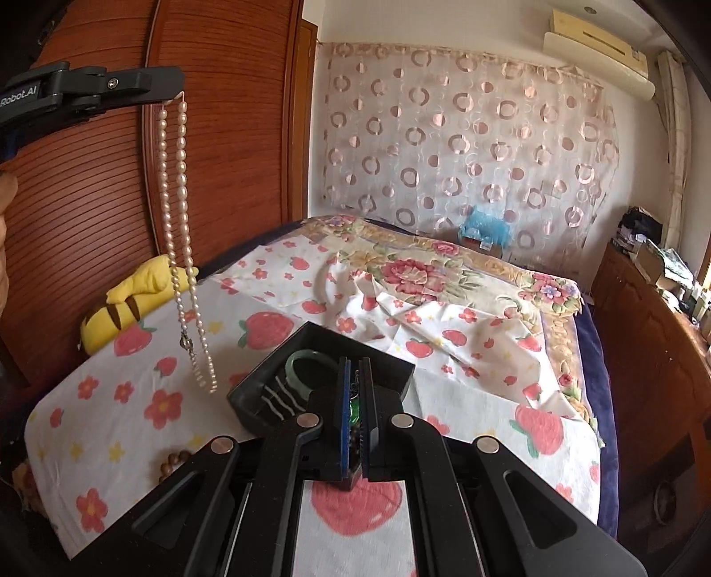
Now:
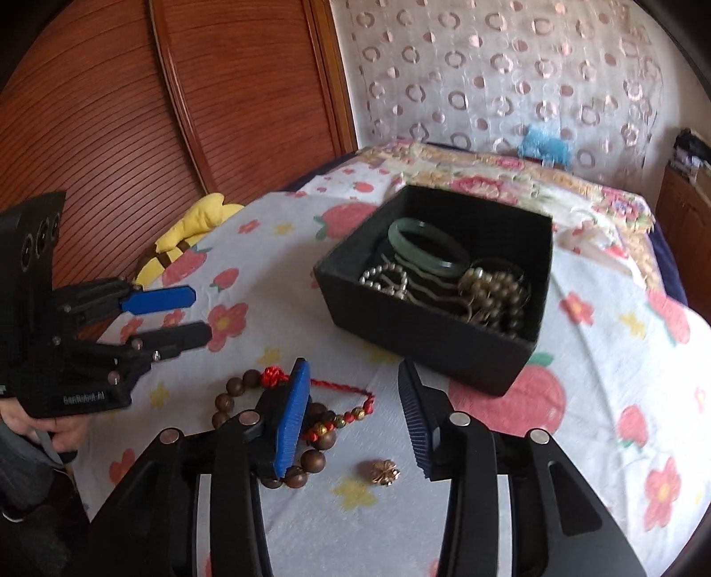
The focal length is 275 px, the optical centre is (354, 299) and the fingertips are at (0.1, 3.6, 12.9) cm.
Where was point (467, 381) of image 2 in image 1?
[325, 480]
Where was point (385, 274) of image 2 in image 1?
[278, 395]
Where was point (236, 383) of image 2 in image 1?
[175, 457]
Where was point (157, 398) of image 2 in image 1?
[115, 454]
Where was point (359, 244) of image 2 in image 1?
[263, 372]
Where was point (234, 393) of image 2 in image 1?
[173, 463]
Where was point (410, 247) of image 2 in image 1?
[297, 381]
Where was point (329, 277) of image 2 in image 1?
[235, 406]
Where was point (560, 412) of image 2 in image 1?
[395, 506]
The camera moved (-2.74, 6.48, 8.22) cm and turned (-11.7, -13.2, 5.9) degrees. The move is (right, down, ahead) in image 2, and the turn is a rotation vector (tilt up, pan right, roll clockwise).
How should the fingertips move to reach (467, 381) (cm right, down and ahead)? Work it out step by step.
Same point in image 1: (325, 480)
Lens distortion: too large to triangulate
Depth: about 14.5 cm
Right of the camera: about 6.6 cm
Down from the camera: about 4.8 cm
From the fingertips = (right, down, depth) - fingertips = (6.6, 4.8, 14.5) - (0.1, 3.6, 12.9) = (6.5, 1.2, 1.6) cm
Would closing now pinch that exact spot? no
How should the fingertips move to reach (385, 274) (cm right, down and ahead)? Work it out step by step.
Same point in image 1: (278, 395)
Lens distortion: too large to triangulate
Depth: about 20.2 cm
Right of the camera = (x - centre x) * depth / focal length = (385 - 354) * 20.2 / 275 = 2.3 cm
Down from the camera = (y - centre y) * depth / focal length = (274 - 299) * 20.2 / 275 = -1.8 cm
From the fingertips = (right, down, depth) - fingertips = (2.3, -1.8, 20.2) - (0.1, 3.6, 12.9) = (2.2, -5.4, 7.3) cm
Would closing now pinch that exact spot? no
